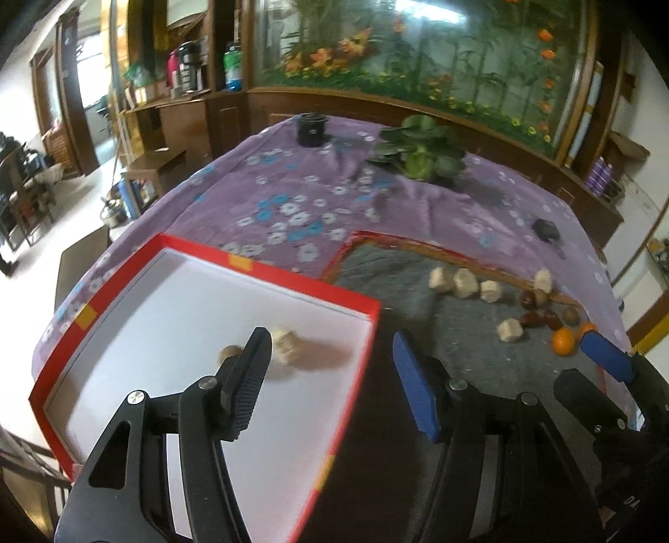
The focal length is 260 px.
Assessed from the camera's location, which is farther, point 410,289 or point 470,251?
point 470,251

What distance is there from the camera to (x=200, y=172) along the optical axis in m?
0.381

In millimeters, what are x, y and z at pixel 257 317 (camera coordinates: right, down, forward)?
(-65, 39, 218)

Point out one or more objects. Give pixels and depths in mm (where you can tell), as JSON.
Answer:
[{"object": "small brown round fruit", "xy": [228, 352]}, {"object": "black cup", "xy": [312, 130], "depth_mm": 461}, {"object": "green leafy plant", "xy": [422, 153], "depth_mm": 379}, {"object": "red-rimmed white tray", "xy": [268, 274], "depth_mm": 231}, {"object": "pale lumpy fruit", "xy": [285, 343], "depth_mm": 175}, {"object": "purple flowered cloth", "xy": [318, 201], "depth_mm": 355}]

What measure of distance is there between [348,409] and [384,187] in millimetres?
342

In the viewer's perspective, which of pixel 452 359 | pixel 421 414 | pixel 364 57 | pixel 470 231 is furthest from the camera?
pixel 364 57

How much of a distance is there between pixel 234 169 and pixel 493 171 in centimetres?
60.4

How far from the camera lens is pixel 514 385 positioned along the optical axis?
187 mm

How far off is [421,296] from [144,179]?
4.762 ft

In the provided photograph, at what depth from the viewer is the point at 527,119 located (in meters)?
0.895

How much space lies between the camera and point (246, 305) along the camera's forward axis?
22.5 cm

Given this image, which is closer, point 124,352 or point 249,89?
point 124,352

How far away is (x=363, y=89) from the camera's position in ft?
3.474

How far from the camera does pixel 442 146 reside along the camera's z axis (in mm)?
364

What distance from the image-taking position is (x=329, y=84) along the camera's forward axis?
107.1cm

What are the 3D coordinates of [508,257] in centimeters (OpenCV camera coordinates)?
(25.4, -2.3, 30.5)

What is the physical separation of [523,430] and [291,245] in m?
0.275

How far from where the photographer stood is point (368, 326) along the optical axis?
8.51 inches
